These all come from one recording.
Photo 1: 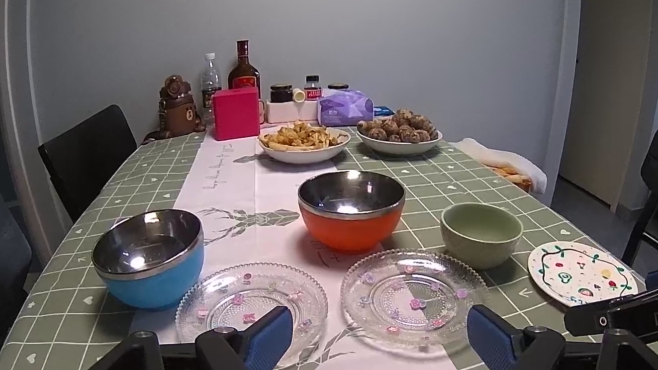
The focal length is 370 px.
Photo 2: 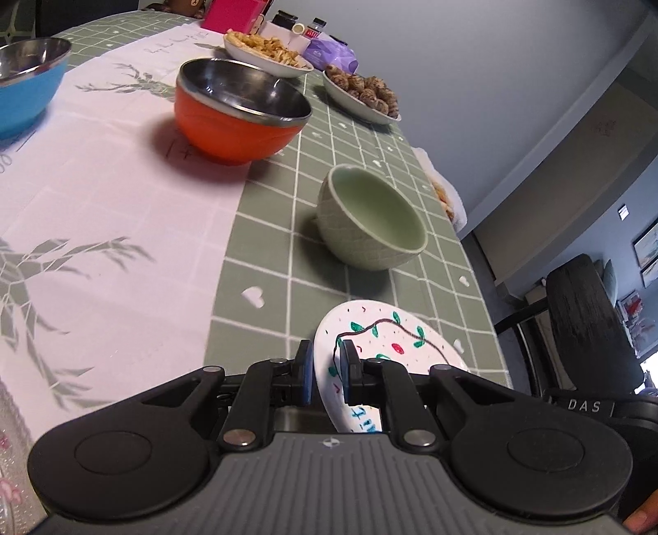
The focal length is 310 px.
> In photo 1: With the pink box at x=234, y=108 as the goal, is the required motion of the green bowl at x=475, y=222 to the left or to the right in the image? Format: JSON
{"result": "left"}
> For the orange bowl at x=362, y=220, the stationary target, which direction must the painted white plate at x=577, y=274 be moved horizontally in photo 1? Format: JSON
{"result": "left"}
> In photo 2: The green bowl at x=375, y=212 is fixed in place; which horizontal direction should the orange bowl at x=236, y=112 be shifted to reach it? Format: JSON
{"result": "right"}
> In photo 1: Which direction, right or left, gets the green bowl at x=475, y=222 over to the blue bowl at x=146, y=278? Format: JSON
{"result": "left"}
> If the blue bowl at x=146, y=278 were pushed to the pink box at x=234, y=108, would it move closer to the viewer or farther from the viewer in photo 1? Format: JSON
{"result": "farther"}
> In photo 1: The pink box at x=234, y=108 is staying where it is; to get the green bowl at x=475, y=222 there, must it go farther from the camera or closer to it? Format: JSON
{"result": "farther"}
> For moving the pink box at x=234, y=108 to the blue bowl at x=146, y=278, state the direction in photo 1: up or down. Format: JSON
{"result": "down"}
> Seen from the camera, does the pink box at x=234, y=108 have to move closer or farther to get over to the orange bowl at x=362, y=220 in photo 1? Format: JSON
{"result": "closer"}
